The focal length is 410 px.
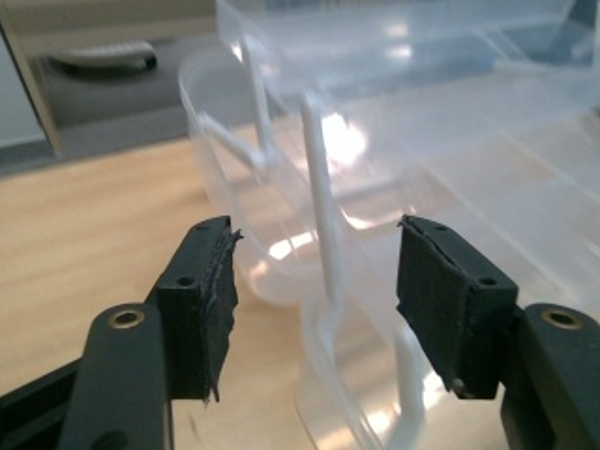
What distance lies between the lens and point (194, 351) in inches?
2.87

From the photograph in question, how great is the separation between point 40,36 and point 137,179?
104.3cm

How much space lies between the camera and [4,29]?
1.042m

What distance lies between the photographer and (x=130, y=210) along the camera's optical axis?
37.3cm

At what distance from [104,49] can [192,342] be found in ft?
6.254

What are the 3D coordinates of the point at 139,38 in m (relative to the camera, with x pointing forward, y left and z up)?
(1.248, 0.507, 0.589)

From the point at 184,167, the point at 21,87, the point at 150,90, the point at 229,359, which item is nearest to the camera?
the point at 229,359

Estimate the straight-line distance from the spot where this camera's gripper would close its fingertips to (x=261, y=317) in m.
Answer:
0.211

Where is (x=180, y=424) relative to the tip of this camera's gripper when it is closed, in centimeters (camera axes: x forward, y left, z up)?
(13.8, 7.8, -11.9)

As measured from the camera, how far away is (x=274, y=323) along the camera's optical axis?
31.0 centimetres

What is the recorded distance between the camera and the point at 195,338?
0.072 metres

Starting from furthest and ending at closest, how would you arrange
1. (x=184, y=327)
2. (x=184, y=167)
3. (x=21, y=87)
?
(x=21, y=87), (x=184, y=167), (x=184, y=327)

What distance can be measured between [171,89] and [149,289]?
5.155ft

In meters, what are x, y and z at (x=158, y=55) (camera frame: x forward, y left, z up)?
(1.890, 0.675, 0.807)

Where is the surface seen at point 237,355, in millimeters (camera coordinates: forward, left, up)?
(289, 45, -93)

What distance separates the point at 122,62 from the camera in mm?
1702

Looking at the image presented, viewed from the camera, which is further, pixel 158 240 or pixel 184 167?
pixel 184 167

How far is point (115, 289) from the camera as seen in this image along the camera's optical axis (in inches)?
12.34

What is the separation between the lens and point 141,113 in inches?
60.89

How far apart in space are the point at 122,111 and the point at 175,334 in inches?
66.07

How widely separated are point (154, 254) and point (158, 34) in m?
1.173

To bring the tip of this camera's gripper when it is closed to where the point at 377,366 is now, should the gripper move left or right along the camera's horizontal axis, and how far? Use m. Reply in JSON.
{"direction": "right", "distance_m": 0.053}

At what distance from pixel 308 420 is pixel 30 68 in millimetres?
1333

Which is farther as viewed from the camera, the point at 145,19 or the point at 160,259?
the point at 145,19

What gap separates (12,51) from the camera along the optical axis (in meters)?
1.080

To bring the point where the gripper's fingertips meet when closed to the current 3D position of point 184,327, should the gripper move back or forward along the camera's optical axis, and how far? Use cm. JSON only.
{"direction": "back", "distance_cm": 4.2}

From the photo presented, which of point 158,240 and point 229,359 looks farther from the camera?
point 158,240
